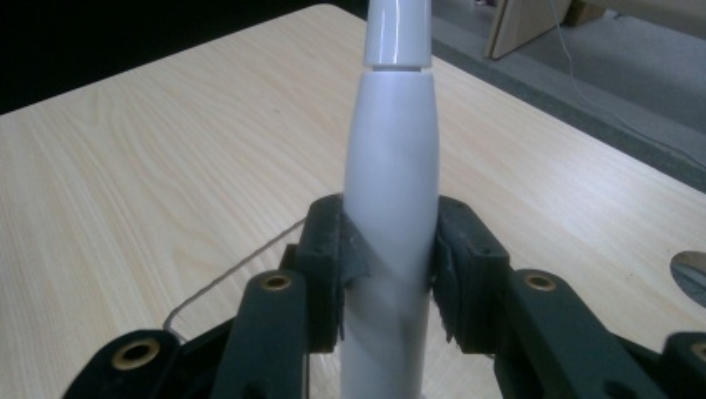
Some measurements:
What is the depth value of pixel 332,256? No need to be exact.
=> Roughly 7 cm
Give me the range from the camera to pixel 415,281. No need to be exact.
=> Roughly 9 cm
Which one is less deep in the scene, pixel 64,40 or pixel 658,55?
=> Pixel 64,40
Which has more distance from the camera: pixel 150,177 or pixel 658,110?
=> Pixel 658,110
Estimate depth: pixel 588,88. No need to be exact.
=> Roughly 143 cm
